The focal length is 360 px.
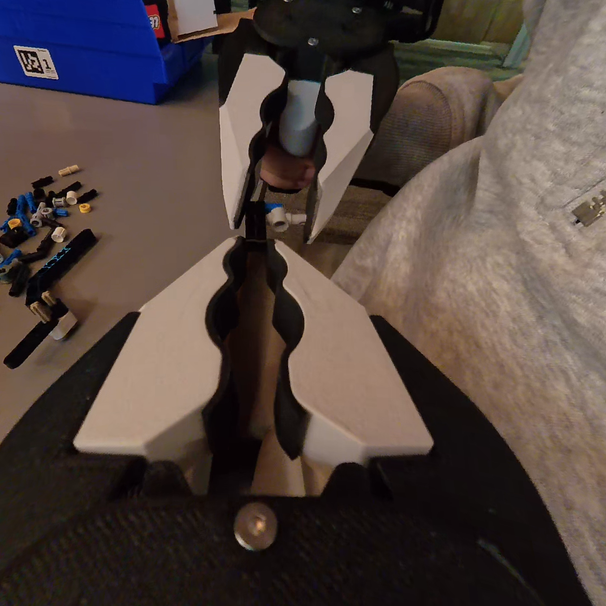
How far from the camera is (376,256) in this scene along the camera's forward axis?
17.4cm

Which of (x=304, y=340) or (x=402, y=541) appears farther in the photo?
(x=304, y=340)

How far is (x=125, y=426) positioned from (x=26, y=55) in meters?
0.481

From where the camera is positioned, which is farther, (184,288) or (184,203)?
(184,203)

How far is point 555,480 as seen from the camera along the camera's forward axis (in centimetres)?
10.6

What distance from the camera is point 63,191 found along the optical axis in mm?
252

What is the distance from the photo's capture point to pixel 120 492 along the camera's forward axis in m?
0.057

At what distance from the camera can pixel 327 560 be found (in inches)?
1.97

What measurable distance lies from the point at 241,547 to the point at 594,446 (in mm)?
98

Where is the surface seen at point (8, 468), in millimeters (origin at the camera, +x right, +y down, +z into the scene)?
(-50, 28, 57)

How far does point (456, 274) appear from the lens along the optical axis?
0.161 metres

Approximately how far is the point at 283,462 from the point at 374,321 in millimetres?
101

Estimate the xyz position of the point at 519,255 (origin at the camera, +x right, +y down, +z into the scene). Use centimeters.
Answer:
(8.0, -1.9, 14.5)

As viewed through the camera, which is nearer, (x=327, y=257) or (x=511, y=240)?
(x=511, y=240)

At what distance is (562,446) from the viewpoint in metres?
0.109

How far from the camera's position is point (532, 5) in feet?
0.599

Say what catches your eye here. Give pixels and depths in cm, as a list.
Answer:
- grey table (111,138): 32.2 cm
- blue bin (32,36): 32.4 cm
- thin black lego beam (254,219): 15.1 cm

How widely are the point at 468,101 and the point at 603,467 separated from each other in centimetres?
26.1
